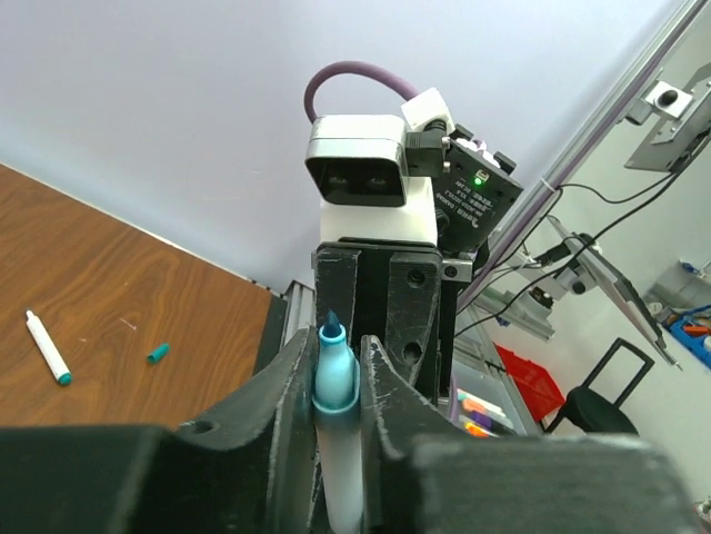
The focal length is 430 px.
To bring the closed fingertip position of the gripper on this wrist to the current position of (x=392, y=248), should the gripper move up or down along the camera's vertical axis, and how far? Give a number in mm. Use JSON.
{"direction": "up", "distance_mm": 35}

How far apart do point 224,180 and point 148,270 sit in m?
0.210

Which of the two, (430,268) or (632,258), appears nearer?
(430,268)

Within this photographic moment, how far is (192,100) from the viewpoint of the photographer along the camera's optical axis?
703 millimetres

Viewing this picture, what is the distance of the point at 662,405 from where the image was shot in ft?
6.812

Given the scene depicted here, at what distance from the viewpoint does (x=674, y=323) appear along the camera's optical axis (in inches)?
92.19

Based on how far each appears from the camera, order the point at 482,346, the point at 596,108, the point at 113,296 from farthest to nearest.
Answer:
1. the point at 482,346
2. the point at 596,108
3. the point at 113,296

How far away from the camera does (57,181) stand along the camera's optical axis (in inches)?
29.68

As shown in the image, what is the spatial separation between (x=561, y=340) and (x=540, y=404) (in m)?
0.461

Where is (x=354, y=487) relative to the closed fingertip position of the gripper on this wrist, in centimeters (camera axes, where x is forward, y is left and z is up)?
(-0.7, -0.6, -4.7)

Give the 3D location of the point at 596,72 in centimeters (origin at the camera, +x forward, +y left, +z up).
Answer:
(70.5, -38.4, 32.5)

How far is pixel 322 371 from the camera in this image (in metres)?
0.124

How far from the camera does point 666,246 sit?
2506 mm

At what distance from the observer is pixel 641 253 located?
8.259 ft

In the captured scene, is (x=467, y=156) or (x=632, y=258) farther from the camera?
(x=632, y=258)

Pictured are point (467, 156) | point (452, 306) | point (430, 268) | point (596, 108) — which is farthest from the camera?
point (596, 108)

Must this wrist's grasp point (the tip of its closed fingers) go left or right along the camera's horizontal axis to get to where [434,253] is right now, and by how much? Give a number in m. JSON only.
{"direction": "right", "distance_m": 0.042}

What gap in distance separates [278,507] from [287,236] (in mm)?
771

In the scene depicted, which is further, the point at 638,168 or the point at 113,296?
the point at 638,168

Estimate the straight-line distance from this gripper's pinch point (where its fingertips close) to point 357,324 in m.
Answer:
0.067

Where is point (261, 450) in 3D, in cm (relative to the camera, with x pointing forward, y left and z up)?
(6.1, 1.4, -2.5)

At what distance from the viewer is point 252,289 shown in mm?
779

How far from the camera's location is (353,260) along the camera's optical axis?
0.651ft

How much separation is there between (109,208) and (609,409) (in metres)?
1.904

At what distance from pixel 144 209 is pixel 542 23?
741 mm

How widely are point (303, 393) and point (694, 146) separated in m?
0.719

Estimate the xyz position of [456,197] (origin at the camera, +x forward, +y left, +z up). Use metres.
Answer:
(0.261, -0.056, 0.044)
